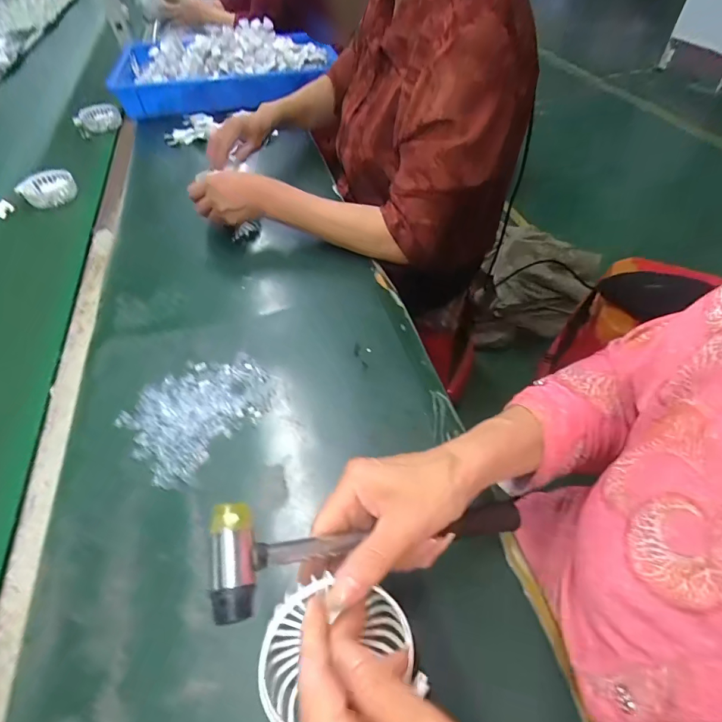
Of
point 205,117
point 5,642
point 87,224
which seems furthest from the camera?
point 205,117

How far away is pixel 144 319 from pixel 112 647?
373mm

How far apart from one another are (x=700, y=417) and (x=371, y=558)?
0.221 metres

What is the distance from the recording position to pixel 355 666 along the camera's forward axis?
0.685 feet

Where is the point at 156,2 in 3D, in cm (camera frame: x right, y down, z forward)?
(-62.7, -109.7, 123.0)

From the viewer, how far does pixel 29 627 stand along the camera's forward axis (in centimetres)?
32.8

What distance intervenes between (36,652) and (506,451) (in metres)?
0.393

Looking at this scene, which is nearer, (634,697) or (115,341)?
(634,697)

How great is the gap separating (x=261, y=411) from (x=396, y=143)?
0.413 metres

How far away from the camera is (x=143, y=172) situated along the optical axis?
837mm

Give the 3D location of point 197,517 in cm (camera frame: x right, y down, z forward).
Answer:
(-15.2, 14.6, 37.9)

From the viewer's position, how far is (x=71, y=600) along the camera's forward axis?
13.29 inches

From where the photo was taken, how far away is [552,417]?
326 millimetres

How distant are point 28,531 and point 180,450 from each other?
0.147 meters

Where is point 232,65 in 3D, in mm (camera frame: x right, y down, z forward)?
(-312, -717, 980)

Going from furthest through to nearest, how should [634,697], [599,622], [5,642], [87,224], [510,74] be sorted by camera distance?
[87,224] > [510,74] > [5,642] > [599,622] > [634,697]

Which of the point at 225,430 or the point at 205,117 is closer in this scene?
the point at 225,430

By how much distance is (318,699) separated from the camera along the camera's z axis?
186mm

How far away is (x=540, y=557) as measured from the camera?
1.312 ft

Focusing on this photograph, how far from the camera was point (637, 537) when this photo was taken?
0.266m

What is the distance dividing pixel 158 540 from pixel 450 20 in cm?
62.8

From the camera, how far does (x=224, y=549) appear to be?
23.0cm

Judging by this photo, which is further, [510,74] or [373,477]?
[510,74]
